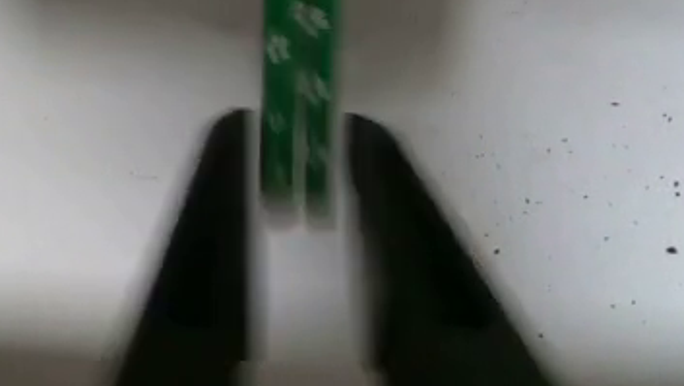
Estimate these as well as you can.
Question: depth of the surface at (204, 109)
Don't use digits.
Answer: sixteen centimetres

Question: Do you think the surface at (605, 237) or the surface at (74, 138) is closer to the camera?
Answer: the surface at (74, 138)

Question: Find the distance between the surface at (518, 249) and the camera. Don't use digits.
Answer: nineteen centimetres

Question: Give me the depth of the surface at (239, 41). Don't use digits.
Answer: fifteen centimetres

